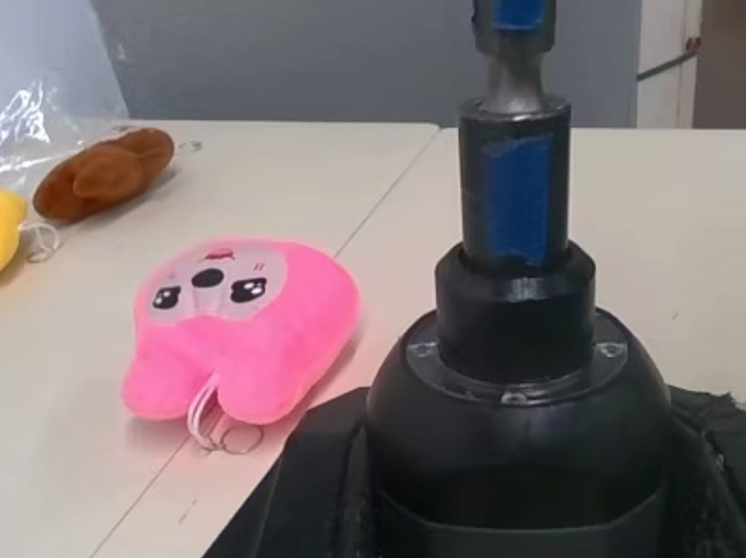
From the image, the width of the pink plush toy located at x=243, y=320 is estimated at 8.4 centimetres.
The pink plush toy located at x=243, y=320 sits 28.1 centimetres from the camera.
